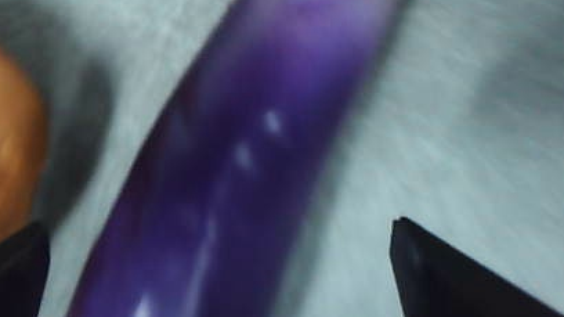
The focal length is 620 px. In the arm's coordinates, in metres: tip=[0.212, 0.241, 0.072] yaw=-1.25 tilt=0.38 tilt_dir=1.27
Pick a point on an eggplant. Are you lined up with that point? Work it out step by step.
Eggplant: pixel (230, 162)
Spot straight below the gripper: (229, 234)
Offset right in the image ≈ -0.002 m
Offset up in the image ≈ 0.014 m
Image right, in the arm's axes = (cos(yaw), sin(yaw)) = (cos(-1.25), sin(-1.25)) = (0.315, -0.949)
Image up, in the arm's axes = (-sin(yaw), cos(yaw)) = (0.949, 0.315)
Move = offset right · image right + offset up · image up = -0.002 · (0.315, -0.949) + 0.014 · (0.949, 0.315) = (0.013, 0.006) m
Target = tip + move = (0.212, 0.241) + (0.013, 0.006) = (0.225, 0.247) m
Distance to move = √(0.013² + 0.006²) = 0.014 m
Lined up (within 0.02 m)? 0.014 < 0.02, so yes
